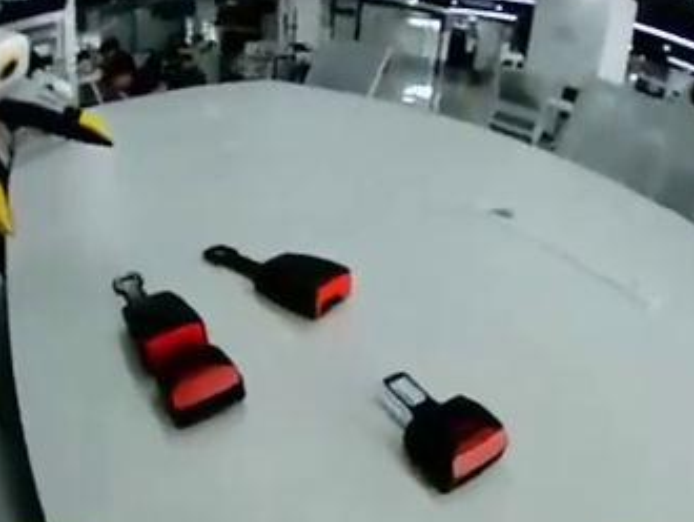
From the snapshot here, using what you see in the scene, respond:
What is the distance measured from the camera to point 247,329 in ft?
1.11

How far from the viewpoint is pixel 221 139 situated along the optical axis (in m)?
0.89

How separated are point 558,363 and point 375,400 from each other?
0.545ft

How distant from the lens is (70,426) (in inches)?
9.22

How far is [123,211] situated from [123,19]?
5669 mm

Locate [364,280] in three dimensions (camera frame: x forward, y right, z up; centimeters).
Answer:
(41.5, 1.7, -1.8)

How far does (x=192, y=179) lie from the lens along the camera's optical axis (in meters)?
0.66

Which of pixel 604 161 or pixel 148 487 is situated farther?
pixel 604 161

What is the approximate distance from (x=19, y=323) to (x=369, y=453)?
327 millimetres

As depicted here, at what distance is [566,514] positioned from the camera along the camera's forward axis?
0.21 m

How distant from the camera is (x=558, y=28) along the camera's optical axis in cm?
389.0

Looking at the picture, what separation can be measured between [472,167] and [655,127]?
2.032ft

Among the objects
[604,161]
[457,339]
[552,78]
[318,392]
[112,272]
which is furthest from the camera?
[552,78]

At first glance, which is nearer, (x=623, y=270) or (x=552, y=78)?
(x=623, y=270)

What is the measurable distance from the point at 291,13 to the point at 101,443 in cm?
566.9

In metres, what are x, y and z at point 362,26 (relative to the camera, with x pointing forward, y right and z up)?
(4.747, 0.205, 2.803)

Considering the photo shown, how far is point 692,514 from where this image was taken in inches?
7.90

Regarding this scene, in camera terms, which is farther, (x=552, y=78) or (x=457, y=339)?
(x=552, y=78)

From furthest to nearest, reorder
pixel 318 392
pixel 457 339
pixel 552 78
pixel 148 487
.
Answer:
pixel 552 78
pixel 457 339
pixel 318 392
pixel 148 487

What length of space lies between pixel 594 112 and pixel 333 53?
1172 millimetres

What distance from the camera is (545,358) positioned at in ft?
1.10

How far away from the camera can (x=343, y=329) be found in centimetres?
34.7

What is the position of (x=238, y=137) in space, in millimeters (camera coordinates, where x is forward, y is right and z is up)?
(910, -225, 270)
